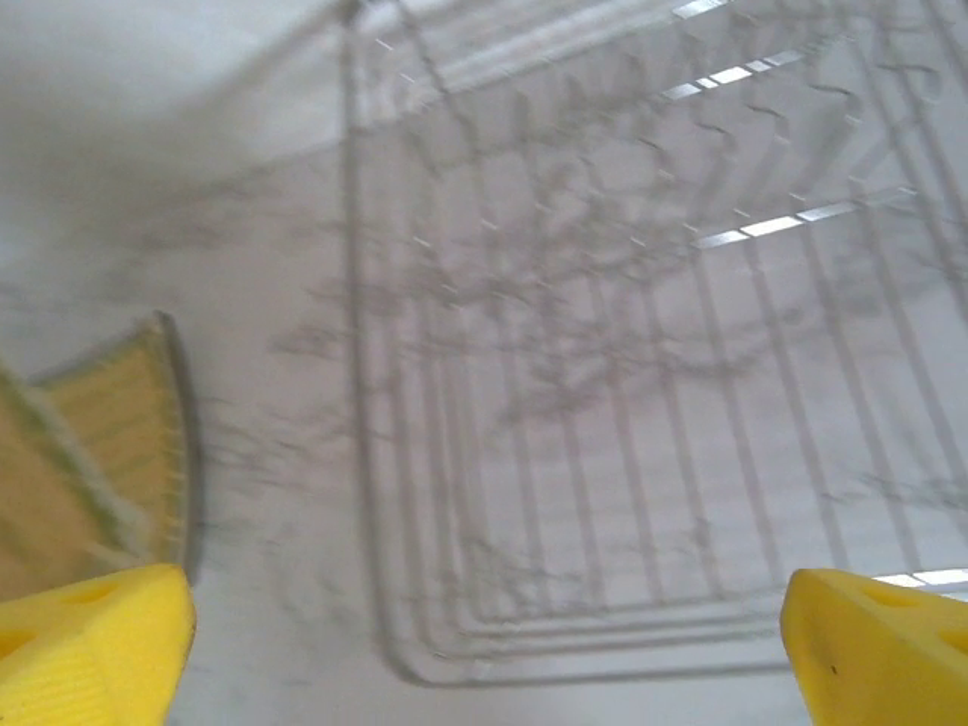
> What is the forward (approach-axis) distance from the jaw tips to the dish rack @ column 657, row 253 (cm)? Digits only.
31.0
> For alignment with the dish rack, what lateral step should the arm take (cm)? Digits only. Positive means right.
+10.8
